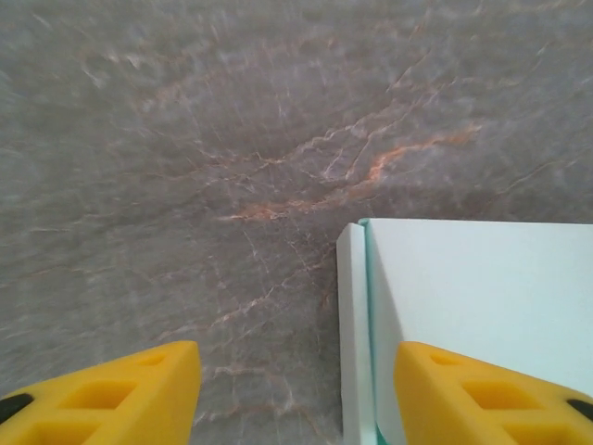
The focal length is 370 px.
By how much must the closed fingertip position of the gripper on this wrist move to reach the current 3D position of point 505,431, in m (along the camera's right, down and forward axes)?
(0.032, -0.002, -0.037)

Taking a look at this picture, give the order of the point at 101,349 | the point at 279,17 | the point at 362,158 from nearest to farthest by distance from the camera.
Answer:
the point at 101,349 → the point at 362,158 → the point at 279,17

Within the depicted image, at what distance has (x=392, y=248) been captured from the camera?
0.160 m

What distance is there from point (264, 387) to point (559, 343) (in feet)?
0.430

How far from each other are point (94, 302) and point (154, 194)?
64mm

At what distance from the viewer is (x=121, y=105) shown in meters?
0.215

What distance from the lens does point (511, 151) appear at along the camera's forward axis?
0.789 ft

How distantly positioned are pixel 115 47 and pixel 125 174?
8.7 centimetres

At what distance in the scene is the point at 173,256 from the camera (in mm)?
194

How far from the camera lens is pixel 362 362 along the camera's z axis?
0.160 metres

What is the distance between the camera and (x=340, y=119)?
0.231 m

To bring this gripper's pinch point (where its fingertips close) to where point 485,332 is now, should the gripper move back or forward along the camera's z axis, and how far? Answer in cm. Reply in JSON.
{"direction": "forward", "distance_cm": 4.9}

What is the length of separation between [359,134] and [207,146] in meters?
0.094

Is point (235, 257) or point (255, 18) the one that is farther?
point (255, 18)

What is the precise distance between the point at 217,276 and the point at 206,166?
6.4cm

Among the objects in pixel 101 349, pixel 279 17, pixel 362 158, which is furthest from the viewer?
pixel 279 17

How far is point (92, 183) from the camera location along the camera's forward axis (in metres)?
0.200

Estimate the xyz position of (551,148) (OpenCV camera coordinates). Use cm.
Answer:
(17.7, -5.1, 24.5)

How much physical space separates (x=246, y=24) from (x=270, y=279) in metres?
0.170

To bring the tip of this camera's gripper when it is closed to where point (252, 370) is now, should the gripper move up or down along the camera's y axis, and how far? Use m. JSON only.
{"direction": "down", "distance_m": 0.040}

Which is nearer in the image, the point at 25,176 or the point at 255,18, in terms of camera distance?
the point at 25,176

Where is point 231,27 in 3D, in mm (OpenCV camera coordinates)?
(-40, -130, 240)

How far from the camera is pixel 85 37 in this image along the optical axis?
22.4 centimetres

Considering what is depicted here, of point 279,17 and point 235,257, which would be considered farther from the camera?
point 279,17

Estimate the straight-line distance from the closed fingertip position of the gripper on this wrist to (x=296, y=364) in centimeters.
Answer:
10.1

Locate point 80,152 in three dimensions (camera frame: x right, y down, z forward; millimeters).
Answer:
(-119, -40, 204)

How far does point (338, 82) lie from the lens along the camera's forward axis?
238 millimetres
